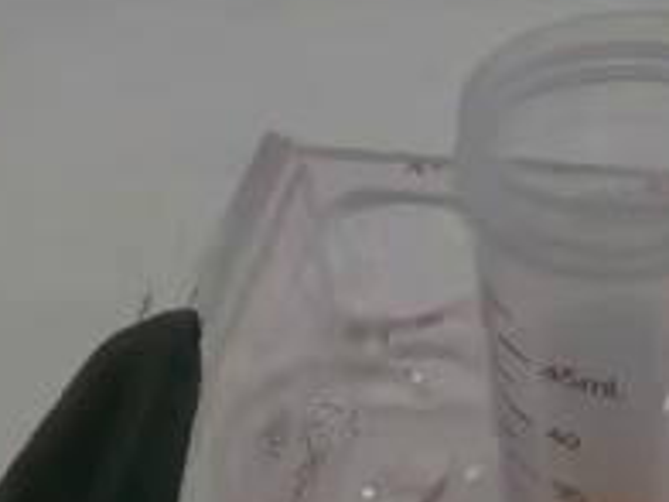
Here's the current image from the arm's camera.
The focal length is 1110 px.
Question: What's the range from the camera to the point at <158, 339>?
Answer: 0.113 m.

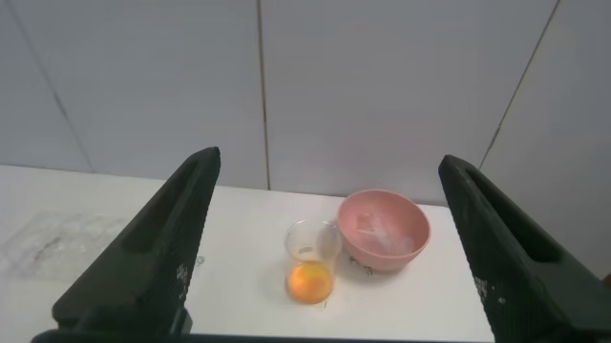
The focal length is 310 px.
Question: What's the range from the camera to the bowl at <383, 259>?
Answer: 0.445 m.

